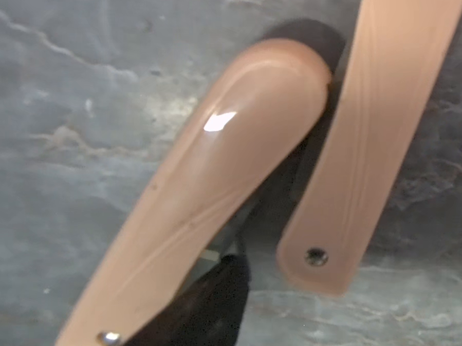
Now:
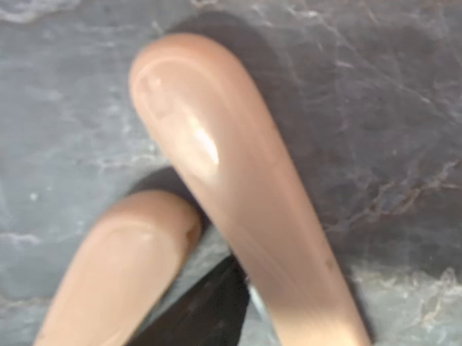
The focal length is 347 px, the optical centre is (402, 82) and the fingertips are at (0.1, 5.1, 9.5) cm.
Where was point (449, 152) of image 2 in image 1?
out of view
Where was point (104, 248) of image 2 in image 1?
[240, 89]
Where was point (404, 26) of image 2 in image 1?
out of view
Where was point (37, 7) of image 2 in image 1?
out of view
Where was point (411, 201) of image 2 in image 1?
out of view
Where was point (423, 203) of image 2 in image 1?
out of view
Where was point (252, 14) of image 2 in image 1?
out of view
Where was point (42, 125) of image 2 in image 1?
out of view
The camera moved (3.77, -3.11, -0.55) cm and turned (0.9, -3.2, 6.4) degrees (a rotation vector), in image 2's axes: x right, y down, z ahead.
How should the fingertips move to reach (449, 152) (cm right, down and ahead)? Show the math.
Match in image 1: out of view, so can't triangulate
Estimated depth: about 9.1 cm
Right of the camera = (x - centre x) * depth / focal length = (449 - 402) * 9.1 / 347 = 1.2 cm
Down from the camera = (y - centre y) * depth / focal length = (152 - 82) * 9.1 / 347 = 1.8 cm
Offset = (right, down, depth) - fingertips = (1.2, 1.8, 9.1) - (0.1, 5.1, 9.5) = (1.1, -3.3, -0.4) cm
If I closed now, would that point be between the fingertips? no
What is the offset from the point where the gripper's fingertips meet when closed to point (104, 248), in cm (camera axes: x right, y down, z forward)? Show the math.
Match in image 1: (240, 89)
Lens distortion: small
Without the rotation = (240, 89) rotated by (-0.9, 3.2, -6.4) degrees = (265, 111)
Shift in x = 265 - 104 = 161 px
Pixels from centre = 265 - 402 = -137 px
Depth = (focal length * move right - pixels from centre * move ahead) / shift = (347 * 3.77 - (-137) * (-0.55)) / 161 = (1308.19 - 75.35) / 161 = 1232.84 / 161 = 7.7 cm
Right of the camera: about -6.7 cm
Down from the camera: about 3.4 cm
Offset = (right, down, depth) - fingertips = (-6.7, 3.4, 7.7) - (0.1, 5.1, 9.5) = (-6.8, -1.7, -1.8) cm
If I closed now, would that point be between the fingertips? no
